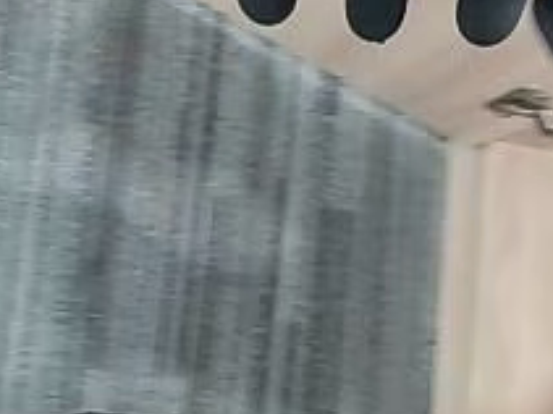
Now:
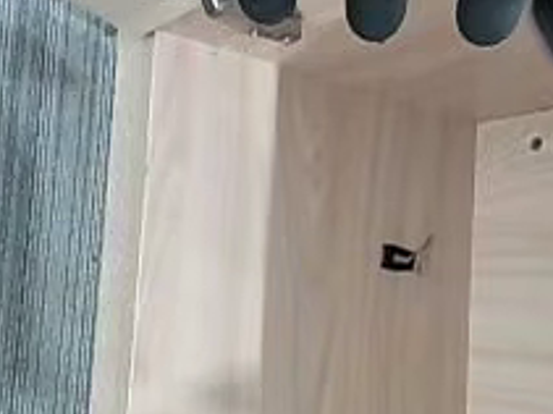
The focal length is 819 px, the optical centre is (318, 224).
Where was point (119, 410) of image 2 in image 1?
out of view
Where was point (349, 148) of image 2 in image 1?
out of view
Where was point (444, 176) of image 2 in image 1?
out of view
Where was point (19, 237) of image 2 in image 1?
[373, 322]
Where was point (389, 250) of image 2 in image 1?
out of view
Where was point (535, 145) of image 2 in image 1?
out of view
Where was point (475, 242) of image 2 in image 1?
out of view
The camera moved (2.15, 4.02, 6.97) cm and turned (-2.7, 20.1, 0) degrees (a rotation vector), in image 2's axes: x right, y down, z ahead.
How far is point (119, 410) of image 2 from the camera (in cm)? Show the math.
Match in image 1: out of view, so can't triangulate
Depth by eye ~ 57.5 cm
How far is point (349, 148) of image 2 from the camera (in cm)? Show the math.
Match in image 1: out of view, so can't triangulate
Depth by eye ~ 70.0 cm
